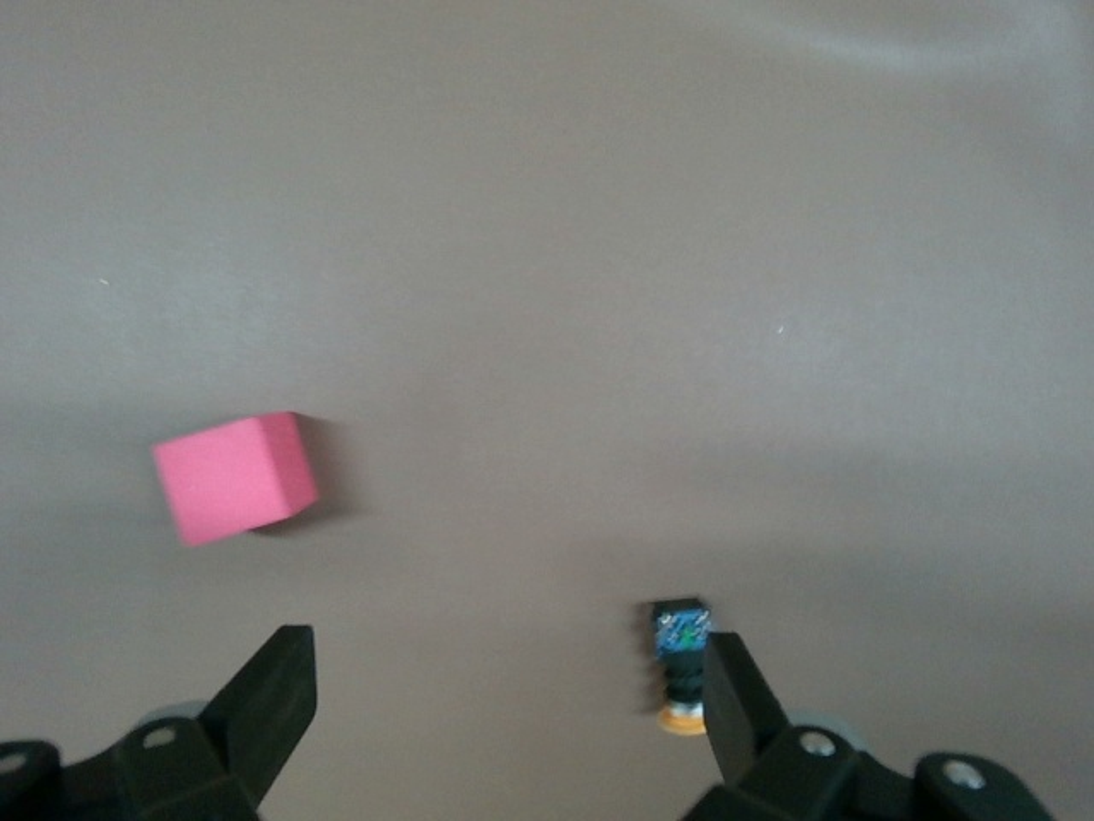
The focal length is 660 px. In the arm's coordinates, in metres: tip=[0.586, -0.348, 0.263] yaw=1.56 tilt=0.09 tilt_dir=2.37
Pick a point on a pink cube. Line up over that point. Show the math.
Pink cube: at (233, 478)
Going straight down, the gripper lands at: (511, 506)
Offset right in the image ≈ -0.150 m
Offset up in the image ≈ 0.028 m
Image right, in the arm's axes = (cos(yaw), sin(yaw)) = (cos(1.56), sin(1.56)) = (0.011, 1.000)
Image up, in the arm's axes = (-sin(yaw), cos(yaw)) = (-1.000, 0.011)
Move = offset right × image right + offset up × image up = -0.150 × (0.011, 1.000) + 0.028 × (-1.000, 0.011) = (-0.030, -0.150) m
New position = tip + move = (0.586, -0.348) + (-0.030, -0.150) = (0.556, -0.498) m
Length of the move = √((-0.030)² + (-0.150)²) = 0.153 m
Lined up to begin with (within 0.02 m)? 0.153 ≥ 0.02, so no
